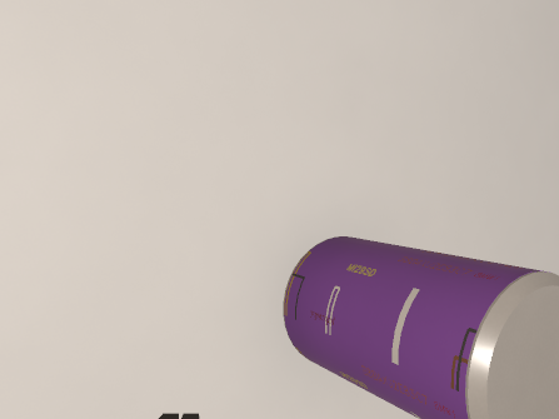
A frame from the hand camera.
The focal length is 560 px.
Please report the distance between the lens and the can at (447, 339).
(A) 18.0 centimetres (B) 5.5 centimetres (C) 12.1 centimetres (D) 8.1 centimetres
(A) 18.0 centimetres
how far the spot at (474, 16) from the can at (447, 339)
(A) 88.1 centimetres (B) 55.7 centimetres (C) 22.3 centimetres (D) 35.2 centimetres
(C) 22.3 centimetres
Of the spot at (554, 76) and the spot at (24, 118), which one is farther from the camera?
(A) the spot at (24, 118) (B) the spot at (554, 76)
(B) the spot at (554, 76)
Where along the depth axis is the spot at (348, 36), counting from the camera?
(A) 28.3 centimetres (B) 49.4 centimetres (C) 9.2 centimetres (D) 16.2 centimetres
(A) 28.3 centimetres
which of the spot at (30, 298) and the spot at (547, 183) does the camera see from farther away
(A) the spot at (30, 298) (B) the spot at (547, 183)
(B) the spot at (547, 183)
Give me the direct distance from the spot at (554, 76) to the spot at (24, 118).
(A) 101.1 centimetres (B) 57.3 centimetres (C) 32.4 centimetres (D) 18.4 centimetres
(C) 32.4 centimetres
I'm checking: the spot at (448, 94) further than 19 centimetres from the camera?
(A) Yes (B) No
(A) Yes
